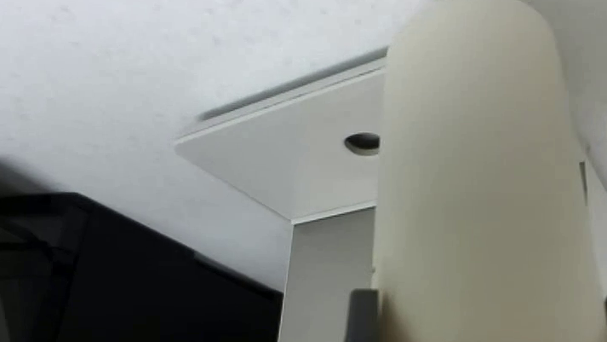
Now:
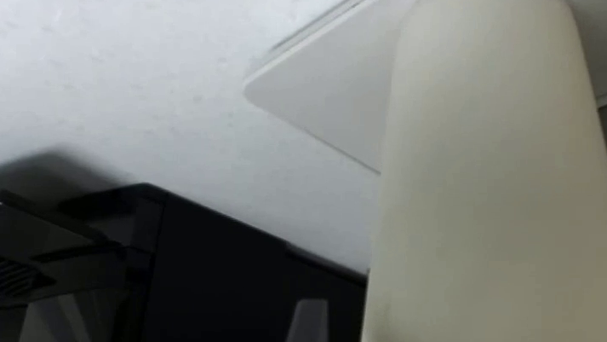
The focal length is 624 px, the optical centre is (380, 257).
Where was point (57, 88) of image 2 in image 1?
[11, 114]
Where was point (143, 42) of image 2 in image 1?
[94, 94]
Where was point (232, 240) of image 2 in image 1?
[148, 246]
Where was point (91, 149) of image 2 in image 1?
[31, 161]
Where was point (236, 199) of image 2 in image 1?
[155, 213]
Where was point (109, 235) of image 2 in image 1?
[37, 234]
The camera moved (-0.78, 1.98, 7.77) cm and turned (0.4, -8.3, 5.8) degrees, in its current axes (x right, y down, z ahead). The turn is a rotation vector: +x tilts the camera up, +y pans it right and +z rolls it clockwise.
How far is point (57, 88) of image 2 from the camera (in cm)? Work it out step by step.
Match in image 1: (11, 114)
Lens distortion: small
Without the rotation = (11, 114) rotated by (-0.4, 8.3, -5.8) degrees = (113, 159)
Disparity in y = 159 − 88 = 71 px
Pixels from centre = 159 − 257 = -98 px
Depth = (focal length × move down − pixels from centre × move ahead) ÷ disparity = (624 × 1.98 − (-98) × 7.77) ÷ 71 = (1235.52 − (-761.46)) ÷ 71 = 1996.98 ÷ 71 = 28.1 cm
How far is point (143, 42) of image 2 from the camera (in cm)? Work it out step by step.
Match in image 1: (94, 94)
Lens distortion: small
Without the rotation = (94, 94) rotated by (-0.4, 8.3, -5.8) degrees = (184, 131)
Disparity in y = 131 − 42 = 89 px
Pixels from centre = 131 − 257 = -126 px
Depth = (focal length × move down − pixels from centre × move ahead) ÷ disparity = (624 × 1.98 − (-126) × 7.77) ÷ 89 = (1235.52 − (-979.02)) ÷ 89 = 2214.54 ÷ 89 = 24.9 cm
